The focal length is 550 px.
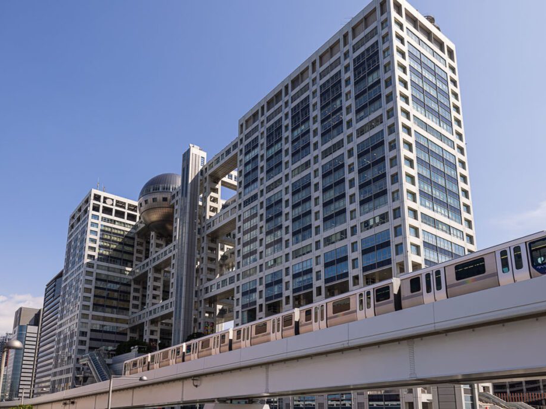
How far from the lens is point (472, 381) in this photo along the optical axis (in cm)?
2882

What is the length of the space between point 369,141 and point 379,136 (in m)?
1.81

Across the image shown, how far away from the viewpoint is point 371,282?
7466 cm

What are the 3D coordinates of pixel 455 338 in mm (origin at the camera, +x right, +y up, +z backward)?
(8978, -6613, -27234)

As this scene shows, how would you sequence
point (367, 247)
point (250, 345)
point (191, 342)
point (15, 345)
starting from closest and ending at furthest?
point (15, 345), point (250, 345), point (191, 342), point (367, 247)

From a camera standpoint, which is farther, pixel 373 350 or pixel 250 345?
pixel 250 345

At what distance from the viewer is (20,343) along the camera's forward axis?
21.8 metres

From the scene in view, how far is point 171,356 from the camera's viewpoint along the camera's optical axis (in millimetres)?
54291

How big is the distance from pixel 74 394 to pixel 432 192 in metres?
56.2

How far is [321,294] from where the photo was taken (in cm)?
7833

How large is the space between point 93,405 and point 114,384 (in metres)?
10.0

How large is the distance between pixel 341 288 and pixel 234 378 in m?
37.5

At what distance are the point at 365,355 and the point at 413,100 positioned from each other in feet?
180

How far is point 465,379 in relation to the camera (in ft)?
92.8

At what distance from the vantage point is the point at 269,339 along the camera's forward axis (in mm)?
39753

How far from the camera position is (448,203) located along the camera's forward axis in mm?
79510

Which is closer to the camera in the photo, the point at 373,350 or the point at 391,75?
the point at 373,350

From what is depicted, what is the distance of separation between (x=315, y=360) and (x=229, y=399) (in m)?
12.8

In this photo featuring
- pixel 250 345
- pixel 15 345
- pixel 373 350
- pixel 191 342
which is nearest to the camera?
pixel 15 345

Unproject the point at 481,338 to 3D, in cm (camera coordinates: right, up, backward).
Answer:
(984, -633, -2607)

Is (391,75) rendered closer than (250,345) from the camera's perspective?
No

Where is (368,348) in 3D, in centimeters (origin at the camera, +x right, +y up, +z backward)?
(547, -828, -3174)

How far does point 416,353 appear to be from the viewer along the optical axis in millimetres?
28947
